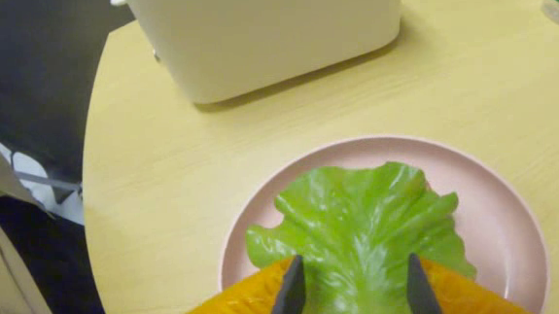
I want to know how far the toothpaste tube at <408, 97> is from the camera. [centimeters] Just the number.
can't see any toothpaste tube

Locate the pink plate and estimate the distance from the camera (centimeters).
<504, 215>, 16.8 cm

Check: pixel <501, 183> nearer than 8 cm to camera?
no

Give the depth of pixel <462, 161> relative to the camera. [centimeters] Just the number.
18.2

